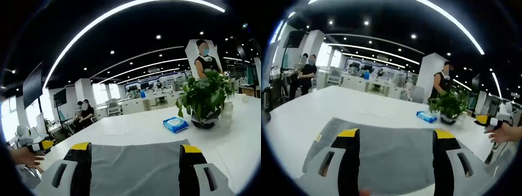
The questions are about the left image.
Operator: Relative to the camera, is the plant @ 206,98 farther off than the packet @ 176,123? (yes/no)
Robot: no
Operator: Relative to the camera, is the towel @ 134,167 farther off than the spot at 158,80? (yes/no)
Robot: no
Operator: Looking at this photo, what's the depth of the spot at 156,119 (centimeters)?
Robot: 76.4 centimeters
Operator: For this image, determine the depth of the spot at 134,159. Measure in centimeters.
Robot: 31.8 centimeters
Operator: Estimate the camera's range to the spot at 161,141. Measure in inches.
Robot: 16.1 inches
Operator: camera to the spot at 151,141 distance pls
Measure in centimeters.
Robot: 43.4 centimeters
